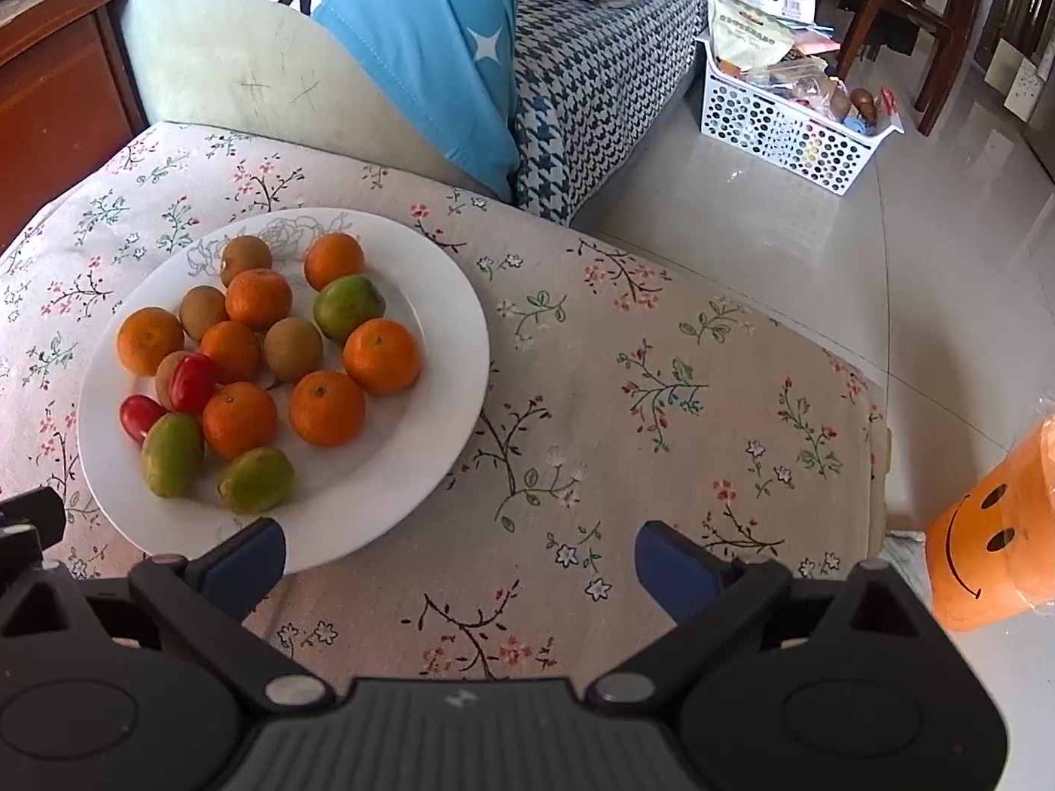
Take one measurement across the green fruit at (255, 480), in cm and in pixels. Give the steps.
Real size ≈ 2.3 cm
Opposite edges: (242, 455), (271, 508)
Size in pixels = sqrt((271 - 242)^2 + (508 - 455)^2) = 60 px
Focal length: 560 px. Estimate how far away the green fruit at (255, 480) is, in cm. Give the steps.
Depth = focal length * real size / size in pixels = 560 * 2.3 / 60 = 21.5 cm
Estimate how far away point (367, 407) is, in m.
0.241
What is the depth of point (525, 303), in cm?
27.8
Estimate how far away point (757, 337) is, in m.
0.266
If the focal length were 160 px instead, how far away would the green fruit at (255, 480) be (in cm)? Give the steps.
Depth = focal length * real size / size in pixels = 160 * 2.3 / 60 = 6.1 cm
